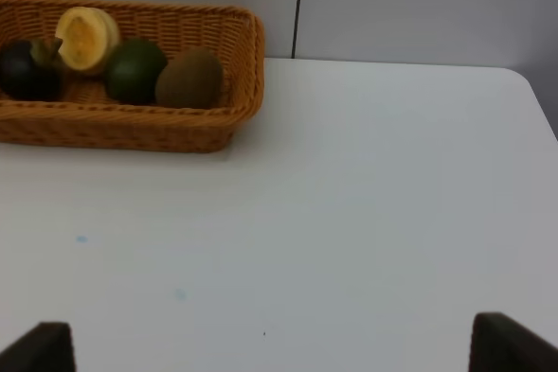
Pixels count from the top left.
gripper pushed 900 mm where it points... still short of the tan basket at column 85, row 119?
No
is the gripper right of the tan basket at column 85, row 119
Yes
